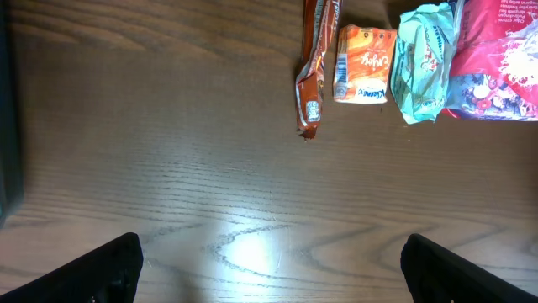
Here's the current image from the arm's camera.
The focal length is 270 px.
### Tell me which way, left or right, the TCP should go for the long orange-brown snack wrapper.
right

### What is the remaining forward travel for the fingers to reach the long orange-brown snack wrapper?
18.0cm

